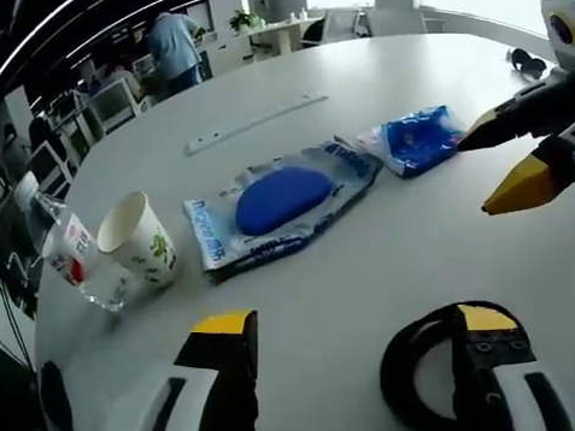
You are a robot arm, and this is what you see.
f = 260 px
lens-to-point x=329, y=361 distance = 6 inches
point x=286, y=43 distance from lens = 125 inches
distance from point x=258, y=36 to point x=459, y=296 = 216 inches
point x=258, y=36/point x=459, y=296 farther from lens = point x=258, y=36
point x=486, y=226 distance from lens = 8 inches
